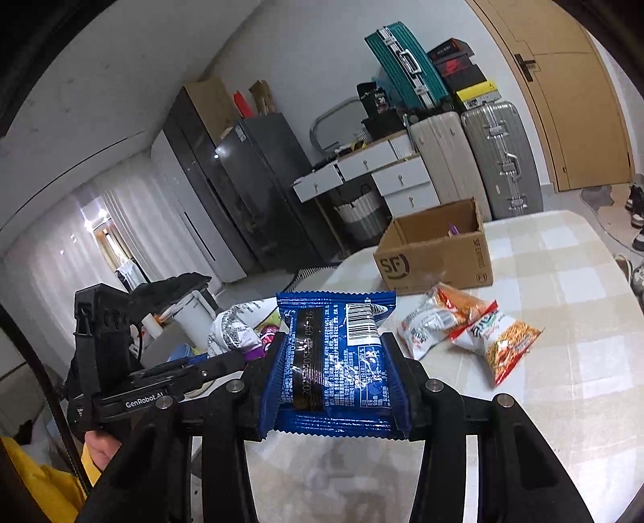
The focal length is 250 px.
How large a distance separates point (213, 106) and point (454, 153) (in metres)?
2.414

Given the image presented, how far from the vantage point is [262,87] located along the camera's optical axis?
5.991 feet

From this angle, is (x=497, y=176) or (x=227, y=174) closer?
(x=497, y=176)

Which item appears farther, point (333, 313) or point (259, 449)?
point (259, 449)

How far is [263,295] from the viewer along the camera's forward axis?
2.480m

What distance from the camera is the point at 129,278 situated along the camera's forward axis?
2768 millimetres

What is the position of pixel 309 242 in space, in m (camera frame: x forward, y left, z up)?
(2.147, 0.210, 0.324)

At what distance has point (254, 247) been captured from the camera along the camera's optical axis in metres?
2.664

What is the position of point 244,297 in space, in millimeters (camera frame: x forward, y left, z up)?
(2745, 1032, -216)

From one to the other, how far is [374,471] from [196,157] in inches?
119.56

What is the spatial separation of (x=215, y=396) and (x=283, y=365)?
0.117 ft

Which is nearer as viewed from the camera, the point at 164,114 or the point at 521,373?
the point at 521,373

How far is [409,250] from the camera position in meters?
0.398

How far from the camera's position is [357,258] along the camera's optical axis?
0.737m

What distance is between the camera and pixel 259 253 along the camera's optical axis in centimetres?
268.6

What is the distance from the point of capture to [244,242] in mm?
2709

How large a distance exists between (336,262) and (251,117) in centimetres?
152.9

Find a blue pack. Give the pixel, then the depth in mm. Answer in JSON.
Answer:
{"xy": [338, 354], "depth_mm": 104}
